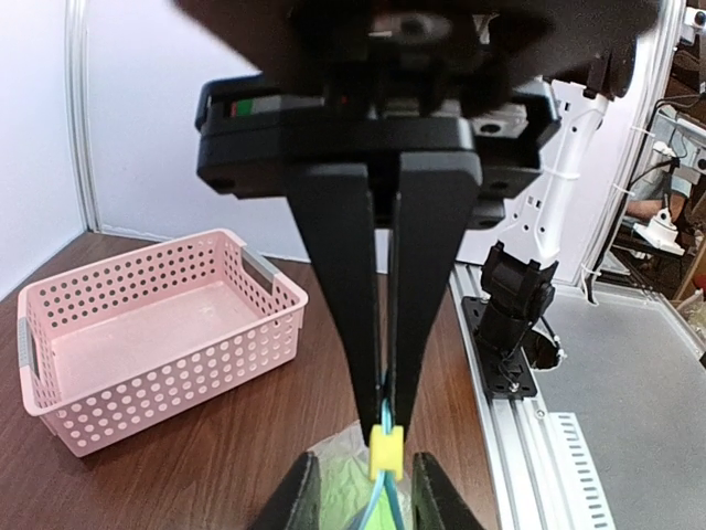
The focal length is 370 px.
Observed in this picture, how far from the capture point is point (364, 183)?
0.082m

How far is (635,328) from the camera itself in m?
0.559

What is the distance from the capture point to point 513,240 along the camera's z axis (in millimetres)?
380

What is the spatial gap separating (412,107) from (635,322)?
0.717 meters

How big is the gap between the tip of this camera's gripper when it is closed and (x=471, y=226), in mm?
95

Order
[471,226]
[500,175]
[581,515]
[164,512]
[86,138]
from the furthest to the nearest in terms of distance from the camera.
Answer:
1. [86,138]
2. [581,515]
3. [164,512]
4. [471,226]
5. [500,175]

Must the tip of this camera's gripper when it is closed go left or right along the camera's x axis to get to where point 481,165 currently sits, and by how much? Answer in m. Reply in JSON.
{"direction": "right", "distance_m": 0.034}

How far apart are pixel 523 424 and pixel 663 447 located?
0.215m

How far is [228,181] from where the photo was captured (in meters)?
0.093

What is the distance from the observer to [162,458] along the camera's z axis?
278mm

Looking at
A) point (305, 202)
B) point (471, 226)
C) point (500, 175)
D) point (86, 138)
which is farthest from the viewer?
point (86, 138)

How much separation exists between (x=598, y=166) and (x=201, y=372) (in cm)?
67.1

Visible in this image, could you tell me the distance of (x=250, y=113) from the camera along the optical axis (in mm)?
84

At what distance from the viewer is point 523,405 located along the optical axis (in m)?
0.391

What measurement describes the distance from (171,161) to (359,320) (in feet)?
2.061

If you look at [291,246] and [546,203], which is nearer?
[546,203]

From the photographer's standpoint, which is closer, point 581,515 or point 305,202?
point 305,202

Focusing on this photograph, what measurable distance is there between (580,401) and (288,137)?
1.558 ft

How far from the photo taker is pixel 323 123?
0.082 m

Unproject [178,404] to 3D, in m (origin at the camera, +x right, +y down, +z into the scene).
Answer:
(-0.177, 0.123, 0.312)

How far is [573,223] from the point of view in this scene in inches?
23.71

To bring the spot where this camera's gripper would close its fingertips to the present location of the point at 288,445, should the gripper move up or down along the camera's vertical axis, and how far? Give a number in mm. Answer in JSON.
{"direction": "down", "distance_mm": 105}

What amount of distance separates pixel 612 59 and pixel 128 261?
571 mm

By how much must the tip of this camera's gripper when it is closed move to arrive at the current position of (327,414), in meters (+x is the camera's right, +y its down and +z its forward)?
(-0.037, 0.087, 0.265)

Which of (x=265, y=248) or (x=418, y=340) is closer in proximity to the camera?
(x=418, y=340)

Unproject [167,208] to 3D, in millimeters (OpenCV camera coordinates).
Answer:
(-364, -127, 619)

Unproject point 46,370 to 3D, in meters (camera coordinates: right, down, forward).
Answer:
(-0.332, 0.099, 0.284)
